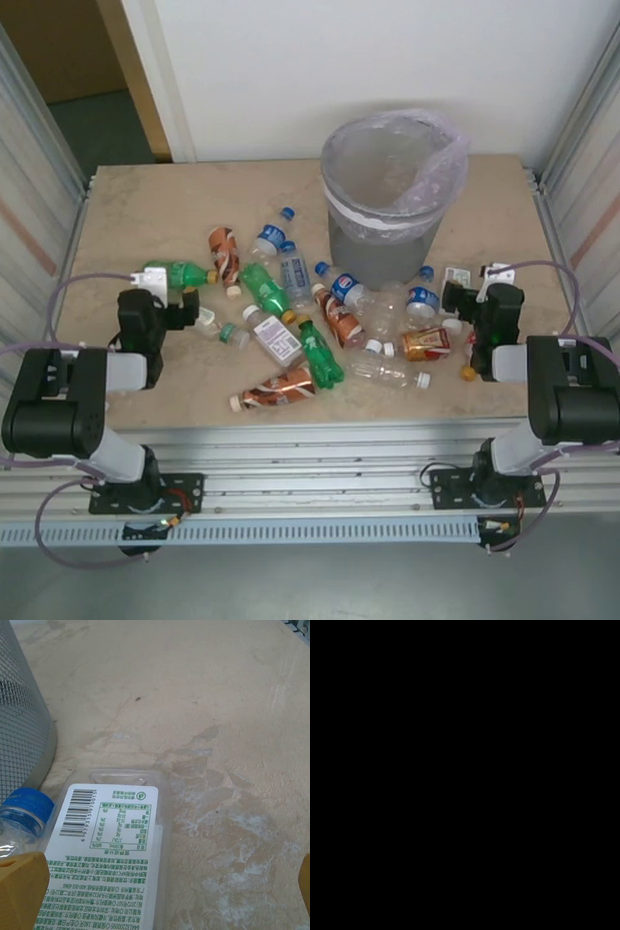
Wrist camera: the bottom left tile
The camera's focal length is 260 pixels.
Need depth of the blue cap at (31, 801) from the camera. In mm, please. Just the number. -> 165
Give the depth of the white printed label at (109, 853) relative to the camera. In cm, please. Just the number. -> 12.3
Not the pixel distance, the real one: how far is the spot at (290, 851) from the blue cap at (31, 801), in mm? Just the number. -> 165
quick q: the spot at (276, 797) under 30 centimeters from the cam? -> Yes.
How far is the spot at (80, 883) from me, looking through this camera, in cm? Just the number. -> 11.5
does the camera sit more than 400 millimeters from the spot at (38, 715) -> No.
